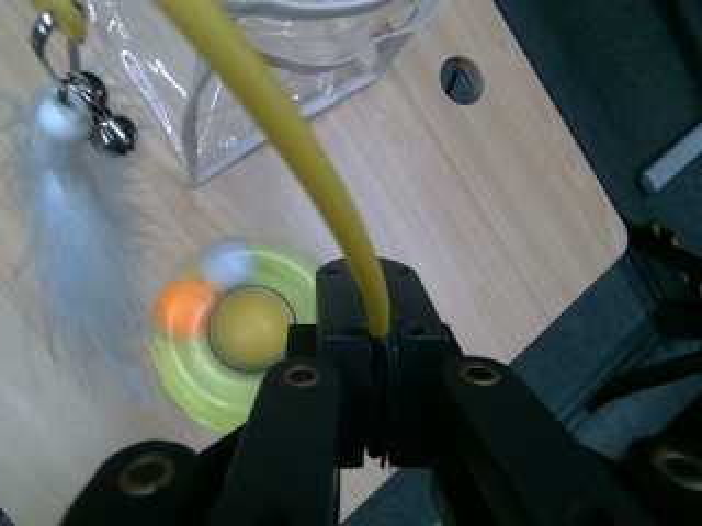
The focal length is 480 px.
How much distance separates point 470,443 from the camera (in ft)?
0.206

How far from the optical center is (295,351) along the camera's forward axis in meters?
0.092

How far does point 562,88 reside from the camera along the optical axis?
1385mm

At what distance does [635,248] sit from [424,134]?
121.5cm

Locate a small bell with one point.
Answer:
(117,132)

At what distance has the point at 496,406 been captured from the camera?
0.066 m

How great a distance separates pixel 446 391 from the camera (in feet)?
0.235

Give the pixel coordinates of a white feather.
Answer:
(71, 250)

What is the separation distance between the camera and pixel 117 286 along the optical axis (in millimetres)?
347

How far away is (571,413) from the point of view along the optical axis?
131.4 cm

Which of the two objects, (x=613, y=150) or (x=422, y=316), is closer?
(x=422, y=316)

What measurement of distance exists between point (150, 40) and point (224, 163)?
113 millimetres

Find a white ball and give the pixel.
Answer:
[224,264]

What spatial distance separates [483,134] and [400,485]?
0.954 meters

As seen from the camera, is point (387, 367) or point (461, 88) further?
point (461, 88)

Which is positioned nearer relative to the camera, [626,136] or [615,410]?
[615,410]

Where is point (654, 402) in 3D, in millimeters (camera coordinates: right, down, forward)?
(868, 399, 1410)

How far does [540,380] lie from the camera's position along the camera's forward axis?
4.225ft

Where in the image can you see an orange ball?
[187,307]

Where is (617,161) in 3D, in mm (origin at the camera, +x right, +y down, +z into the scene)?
(779, -300, 1438)

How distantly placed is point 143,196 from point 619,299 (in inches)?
54.88
